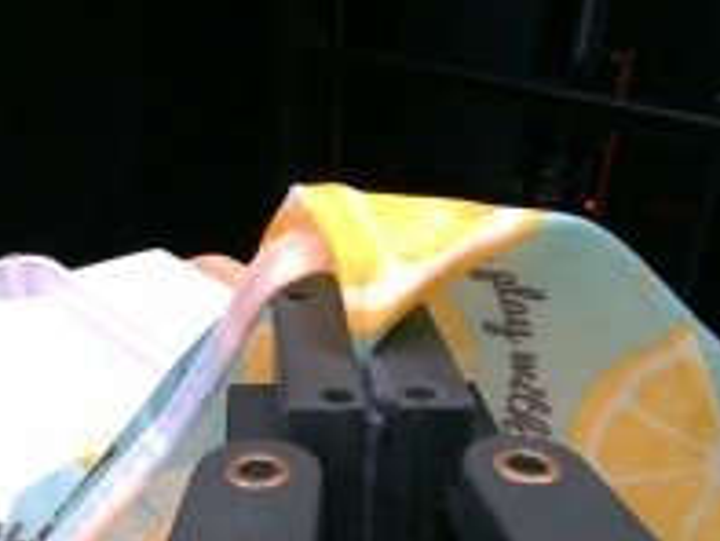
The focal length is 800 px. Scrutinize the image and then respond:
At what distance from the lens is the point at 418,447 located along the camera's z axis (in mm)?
79

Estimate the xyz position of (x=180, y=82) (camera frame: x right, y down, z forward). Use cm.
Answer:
(-34.5, -36.1, 150.0)

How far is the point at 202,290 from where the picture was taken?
69.5 cm

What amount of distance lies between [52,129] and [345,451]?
1.38m

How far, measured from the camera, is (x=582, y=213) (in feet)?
6.88

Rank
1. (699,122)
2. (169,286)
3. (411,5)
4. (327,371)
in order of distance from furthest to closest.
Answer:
(411,5) > (699,122) > (169,286) > (327,371)

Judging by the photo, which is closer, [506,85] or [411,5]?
[506,85]

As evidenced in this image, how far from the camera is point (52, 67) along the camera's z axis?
1.29m

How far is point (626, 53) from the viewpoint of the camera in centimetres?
201.2

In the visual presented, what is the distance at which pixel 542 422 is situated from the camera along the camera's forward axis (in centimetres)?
13.5

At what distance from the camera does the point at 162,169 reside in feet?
5.01

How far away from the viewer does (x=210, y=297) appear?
681 mm

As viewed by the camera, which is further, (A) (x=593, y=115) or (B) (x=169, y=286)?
(A) (x=593, y=115)

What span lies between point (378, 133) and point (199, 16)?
47.7 cm

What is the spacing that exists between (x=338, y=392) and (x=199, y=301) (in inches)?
23.93

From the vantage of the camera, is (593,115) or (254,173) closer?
(593,115)

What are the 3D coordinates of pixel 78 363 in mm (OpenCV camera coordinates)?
(-207, 69, 564)

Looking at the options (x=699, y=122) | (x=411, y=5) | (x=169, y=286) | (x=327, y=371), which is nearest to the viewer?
(x=327, y=371)

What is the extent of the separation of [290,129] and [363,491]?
1539 millimetres

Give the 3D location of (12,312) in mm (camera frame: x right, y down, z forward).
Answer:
(-284, 34, 623)

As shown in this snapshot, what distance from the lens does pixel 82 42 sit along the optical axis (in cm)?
131.9

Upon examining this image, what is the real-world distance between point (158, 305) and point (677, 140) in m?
0.79

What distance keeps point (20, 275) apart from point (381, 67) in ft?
3.10
